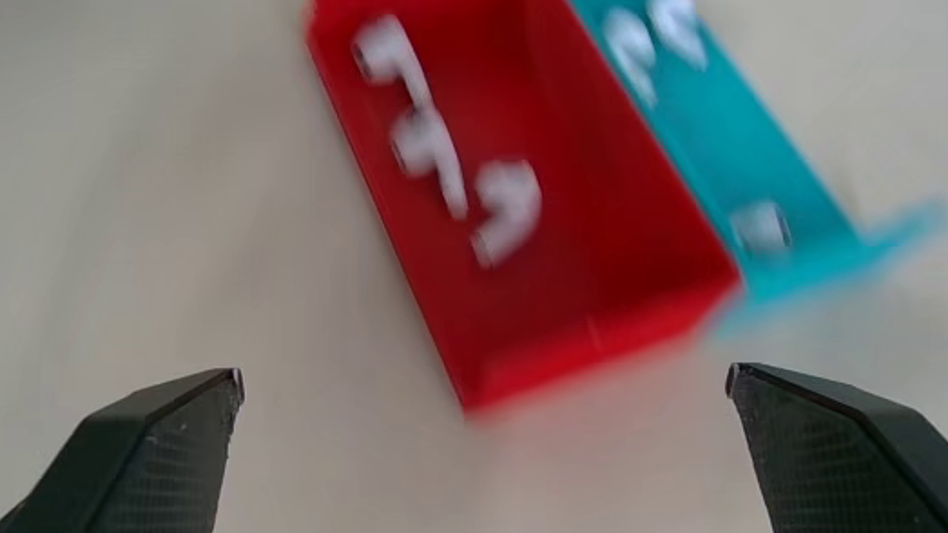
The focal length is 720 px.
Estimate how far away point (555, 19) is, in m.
0.272
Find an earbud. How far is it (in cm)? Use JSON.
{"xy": [381, 48], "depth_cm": 28.2}
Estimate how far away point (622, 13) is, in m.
0.329
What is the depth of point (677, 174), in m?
0.230
